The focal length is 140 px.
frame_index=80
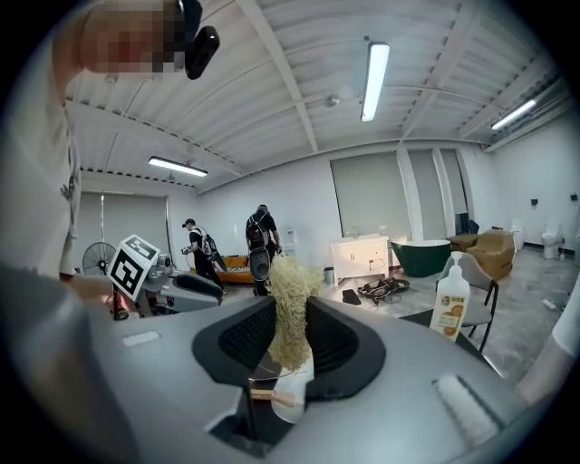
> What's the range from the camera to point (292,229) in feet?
9.4
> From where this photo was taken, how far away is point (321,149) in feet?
8.1
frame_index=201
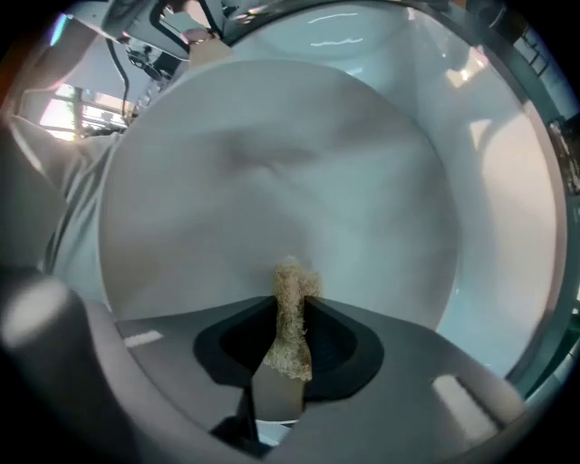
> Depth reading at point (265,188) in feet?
0.5
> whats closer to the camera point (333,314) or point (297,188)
point (333,314)
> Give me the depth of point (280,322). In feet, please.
0.3
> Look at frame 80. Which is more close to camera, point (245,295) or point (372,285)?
point (372,285)
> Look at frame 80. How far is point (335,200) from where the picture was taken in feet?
9.0
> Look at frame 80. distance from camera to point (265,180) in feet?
10.2
